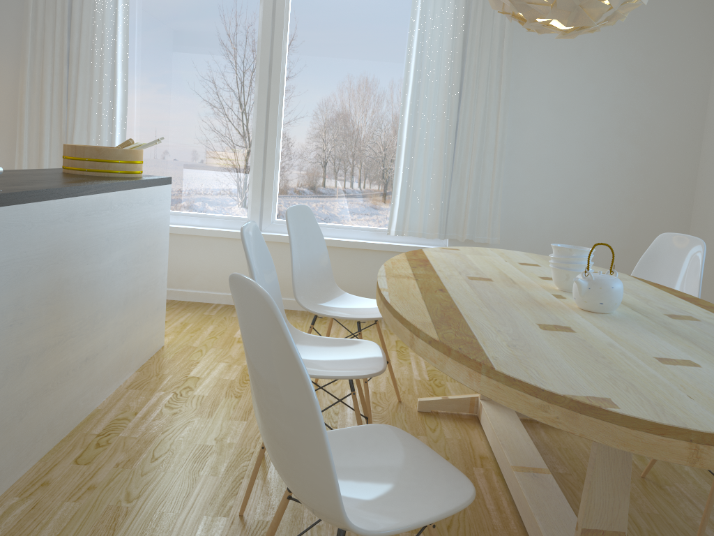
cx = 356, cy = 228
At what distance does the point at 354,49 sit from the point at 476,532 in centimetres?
333

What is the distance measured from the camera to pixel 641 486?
7.60 feet

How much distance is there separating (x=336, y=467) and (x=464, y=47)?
3458 mm

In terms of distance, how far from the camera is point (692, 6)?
4.22 metres

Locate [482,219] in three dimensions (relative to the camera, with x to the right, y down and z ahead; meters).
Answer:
(0.88, -0.07, 4.32)

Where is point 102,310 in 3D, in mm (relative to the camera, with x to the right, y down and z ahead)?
(-1070, 345, 2599)

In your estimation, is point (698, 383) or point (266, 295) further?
point (698, 383)

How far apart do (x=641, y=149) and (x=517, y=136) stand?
872 millimetres

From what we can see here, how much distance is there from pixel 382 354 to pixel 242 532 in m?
0.70

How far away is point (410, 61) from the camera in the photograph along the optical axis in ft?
14.0

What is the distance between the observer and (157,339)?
3.37 m

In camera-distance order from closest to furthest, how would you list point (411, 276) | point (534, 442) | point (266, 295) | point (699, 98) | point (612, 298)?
point (266, 295) → point (612, 298) → point (411, 276) → point (534, 442) → point (699, 98)

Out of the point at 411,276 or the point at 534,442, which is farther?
the point at 534,442

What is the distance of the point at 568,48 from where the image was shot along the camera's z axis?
14.0 feet

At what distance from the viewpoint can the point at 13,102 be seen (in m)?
4.37

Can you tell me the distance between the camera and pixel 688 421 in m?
1.08

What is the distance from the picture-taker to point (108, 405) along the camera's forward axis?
264 cm

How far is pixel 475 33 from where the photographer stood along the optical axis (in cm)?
420

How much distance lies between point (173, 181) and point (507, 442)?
122 inches

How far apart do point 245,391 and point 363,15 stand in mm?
2743

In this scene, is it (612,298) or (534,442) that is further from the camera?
(534,442)

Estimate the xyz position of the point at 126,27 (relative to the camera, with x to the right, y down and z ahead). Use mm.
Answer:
(-1598, -1396, 4280)

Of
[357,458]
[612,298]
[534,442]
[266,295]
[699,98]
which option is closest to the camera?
[266,295]
